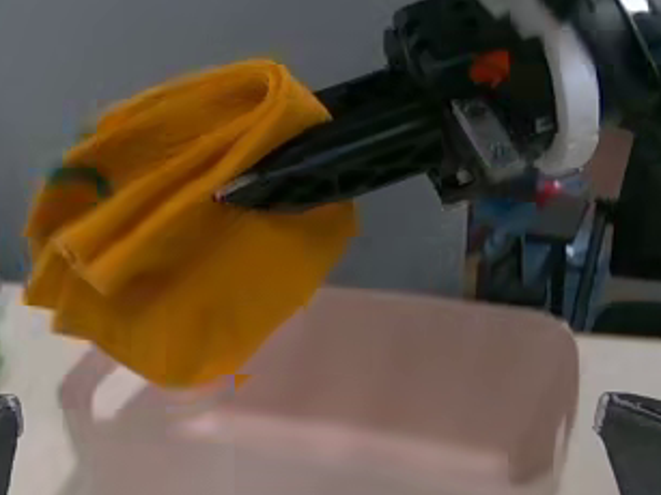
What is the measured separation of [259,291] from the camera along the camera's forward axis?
288 mm

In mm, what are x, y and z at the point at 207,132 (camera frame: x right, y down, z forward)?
(-40, -37, 277)

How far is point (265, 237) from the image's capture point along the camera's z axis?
0.282 metres

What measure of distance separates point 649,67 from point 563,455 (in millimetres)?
155

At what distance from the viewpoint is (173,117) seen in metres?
0.279

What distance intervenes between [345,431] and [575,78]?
0.308m

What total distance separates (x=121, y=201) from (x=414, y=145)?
0.092 meters

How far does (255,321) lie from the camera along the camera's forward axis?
291 millimetres

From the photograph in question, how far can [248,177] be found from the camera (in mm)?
265

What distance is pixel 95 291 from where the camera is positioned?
10.76 inches

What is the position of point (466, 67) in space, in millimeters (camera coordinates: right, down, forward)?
(39, -53, 265)

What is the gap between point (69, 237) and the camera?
0.258 m

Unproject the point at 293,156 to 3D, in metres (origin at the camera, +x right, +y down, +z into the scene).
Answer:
(-0.012, -0.028, 0.266)

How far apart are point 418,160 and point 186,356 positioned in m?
0.101

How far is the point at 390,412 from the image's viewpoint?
19.69 inches

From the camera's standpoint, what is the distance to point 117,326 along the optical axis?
0.926ft
